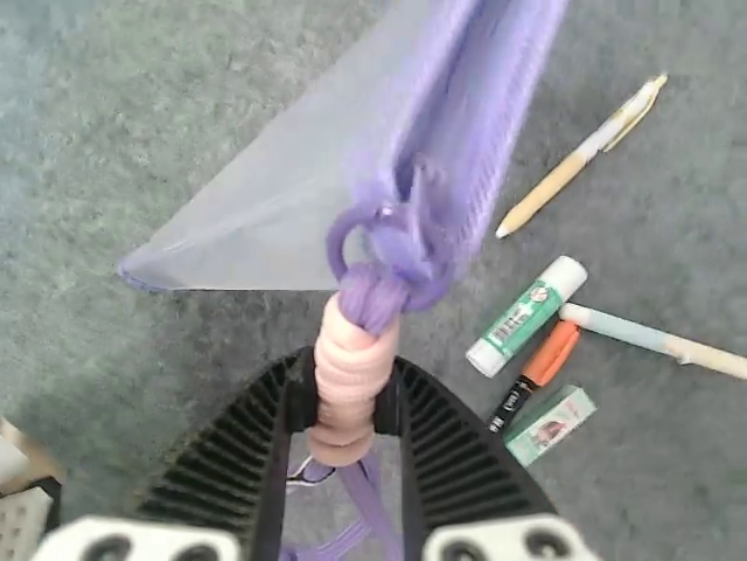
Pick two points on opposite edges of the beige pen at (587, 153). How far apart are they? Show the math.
Real size ≈ 14.8 cm
Opposite edges: (497, 237), (666, 81)
Size in pixels = √((666 − 497)² + (237 − 81)²) = 230 px
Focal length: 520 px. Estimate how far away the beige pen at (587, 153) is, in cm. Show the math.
Distance from the camera = focal length × real size / size in pixels = 520 × 14.8 / 230 = 33.5 cm
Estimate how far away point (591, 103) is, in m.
0.33
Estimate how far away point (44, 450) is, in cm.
28.8
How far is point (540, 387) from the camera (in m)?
0.31
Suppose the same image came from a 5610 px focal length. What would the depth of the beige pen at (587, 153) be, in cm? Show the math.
Distance from the camera = focal length × real size / size in pixels = 5610 × 14.8 / 230 = 361.0 cm
